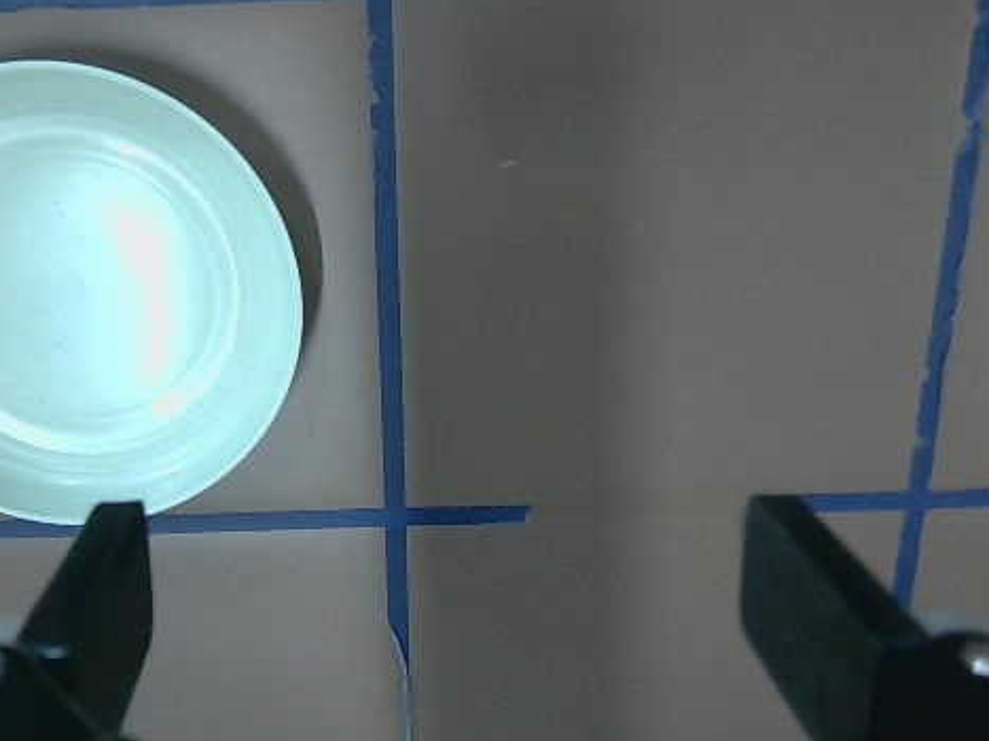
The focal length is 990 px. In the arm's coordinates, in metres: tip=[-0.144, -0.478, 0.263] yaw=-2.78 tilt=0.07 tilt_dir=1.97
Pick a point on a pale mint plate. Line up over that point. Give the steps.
Pale mint plate: at (56, 276)
Spot straight below the gripper: (410, 201)
Gap right in the picture ≈ -0.150 m
Gap up in the picture ≈ -0.028 m
Picture right, in the arm's axes = (cos(yaw), sin(yaw)) = (cos(-2.78), sin(-2.78)) = (-0.935, -0.354)
Picture up, in the arm's axes = (-sin(yaw), cos(yaw)) = (0.354, -0.935)
Move = gap right × picture right + gap up × picture up = -0.150 × (-0.935, -0.354) + (-0.028) × (0.354, -0.935) = (0.130, 0.079) m
New position = tip + move = (-0.144, -0.478) + (0.130, 0.079) = (-0.014, -0.399) m
Length of the move = √(0.130² + 0.079²) = 0.152 m
Lined up before moving (within 0.02 m)? 0.152 ≥ 0.02, so no
